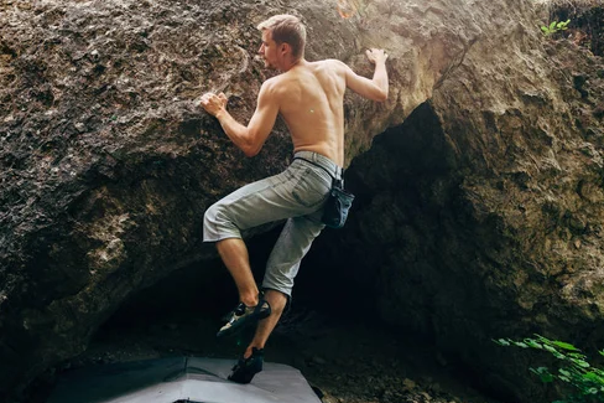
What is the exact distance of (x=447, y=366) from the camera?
525cm

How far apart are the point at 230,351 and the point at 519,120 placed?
3764 mm

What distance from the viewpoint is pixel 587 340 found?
4573 millimetres

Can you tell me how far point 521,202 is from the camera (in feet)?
15.5

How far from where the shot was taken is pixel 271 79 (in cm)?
315

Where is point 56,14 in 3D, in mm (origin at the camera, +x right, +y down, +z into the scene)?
(-1737, -1321, 3375)

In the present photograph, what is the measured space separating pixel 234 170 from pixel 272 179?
12.2 inches

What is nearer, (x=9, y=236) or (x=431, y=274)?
(x=9, y=236)

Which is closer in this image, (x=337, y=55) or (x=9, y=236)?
(x=9, y=236)

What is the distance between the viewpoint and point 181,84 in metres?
3.25

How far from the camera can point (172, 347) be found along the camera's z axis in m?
5.01

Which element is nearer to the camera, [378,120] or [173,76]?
[173,76]

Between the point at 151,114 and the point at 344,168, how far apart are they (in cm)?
152

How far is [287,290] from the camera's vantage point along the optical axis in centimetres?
332

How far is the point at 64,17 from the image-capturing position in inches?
132

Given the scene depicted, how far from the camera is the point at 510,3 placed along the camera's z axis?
17.3 feet

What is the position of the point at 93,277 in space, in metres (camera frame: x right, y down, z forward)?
(-1.31, 0.47, 3.04)

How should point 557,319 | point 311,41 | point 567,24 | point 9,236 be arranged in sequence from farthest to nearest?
point 567,24 → point 557,319 → point 311,41 → point 9,236

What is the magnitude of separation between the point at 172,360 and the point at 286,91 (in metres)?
2.25

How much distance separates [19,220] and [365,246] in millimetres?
3863

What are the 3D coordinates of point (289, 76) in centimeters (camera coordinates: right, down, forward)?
(-9, -81, 315)

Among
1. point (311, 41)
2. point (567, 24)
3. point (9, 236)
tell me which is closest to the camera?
point (9, 236)

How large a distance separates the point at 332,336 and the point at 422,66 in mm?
3252
